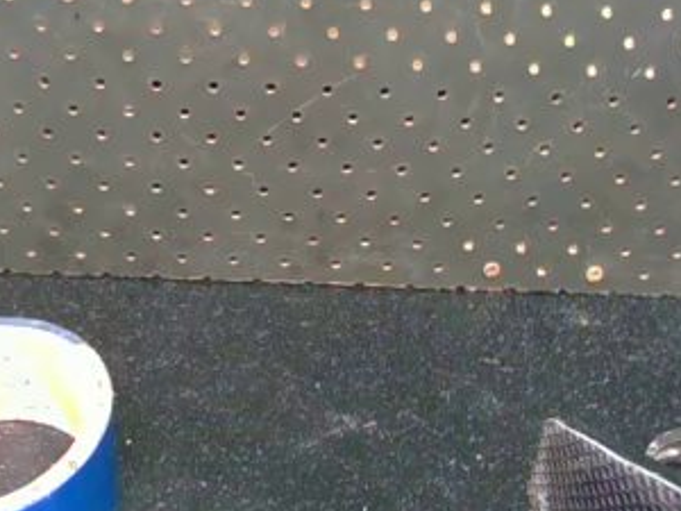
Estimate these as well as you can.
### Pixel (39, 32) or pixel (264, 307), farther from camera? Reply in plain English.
Pixel (264, 307), I'd say.

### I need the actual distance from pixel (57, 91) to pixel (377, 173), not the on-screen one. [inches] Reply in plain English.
Around 6.0 inches.

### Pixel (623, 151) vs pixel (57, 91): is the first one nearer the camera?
No

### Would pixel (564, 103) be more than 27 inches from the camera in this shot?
No

